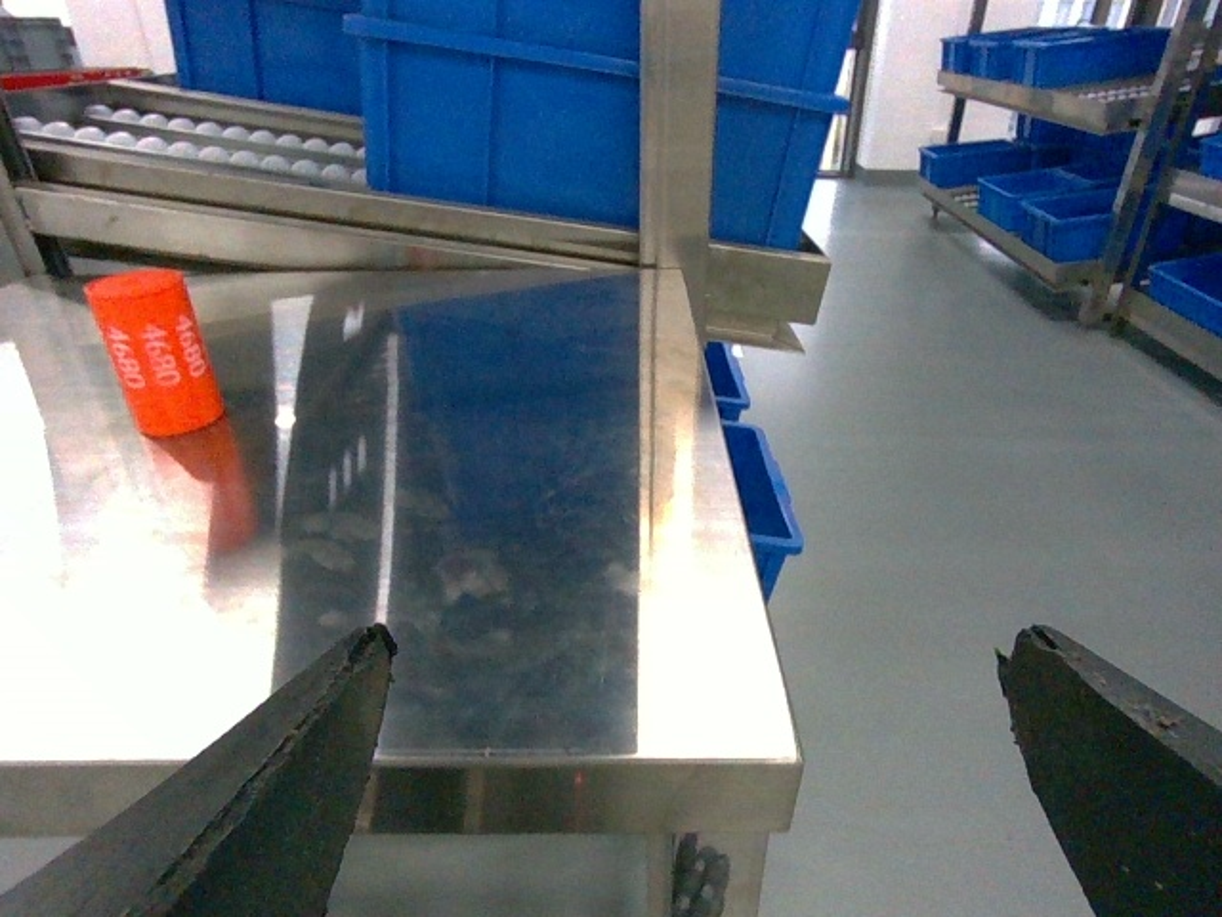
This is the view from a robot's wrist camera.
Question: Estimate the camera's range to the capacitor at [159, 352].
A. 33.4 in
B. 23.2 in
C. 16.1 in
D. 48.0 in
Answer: C. 16.1 in

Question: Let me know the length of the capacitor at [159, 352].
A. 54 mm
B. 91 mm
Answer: B. 91 mm

